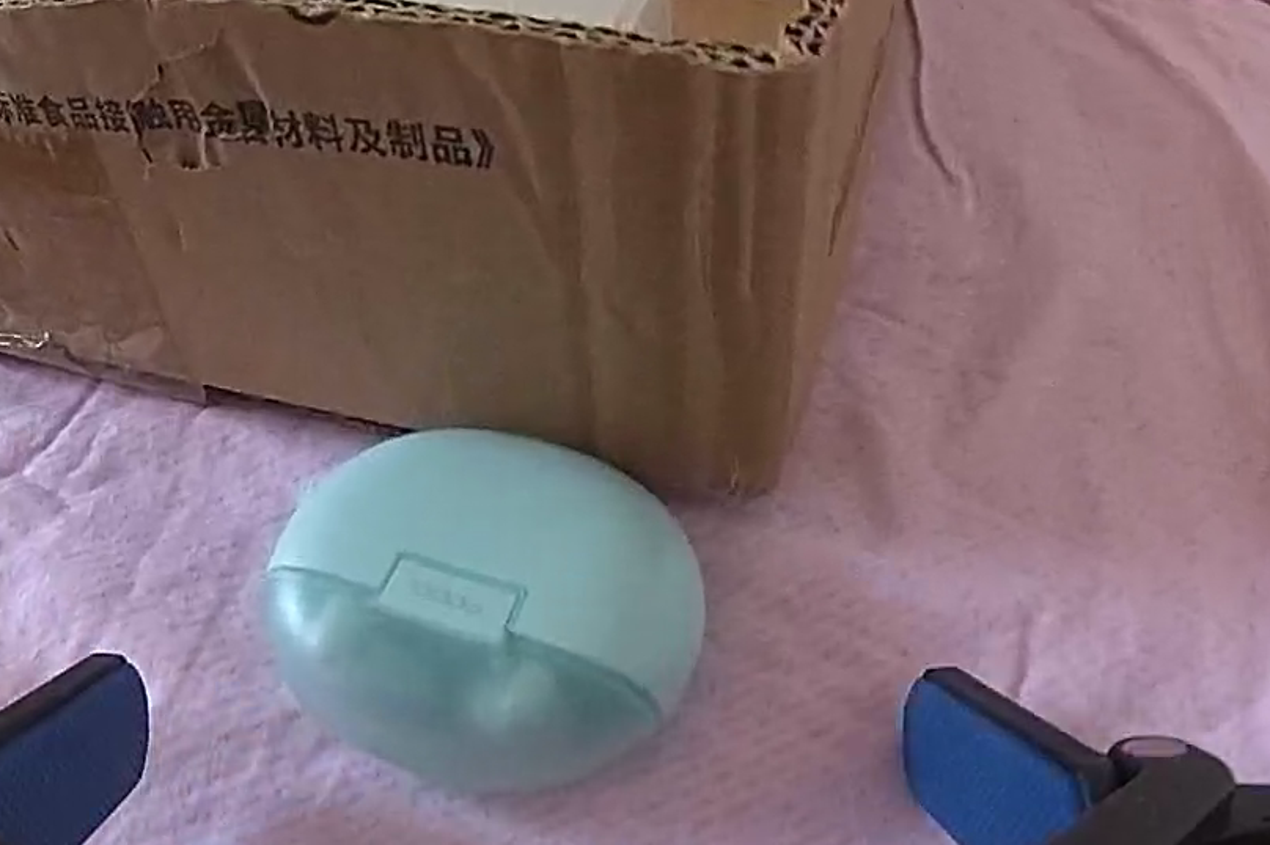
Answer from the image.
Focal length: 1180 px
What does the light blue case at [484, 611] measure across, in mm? My estimate is 58 mm.
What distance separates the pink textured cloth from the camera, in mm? Maybe 177 mm.
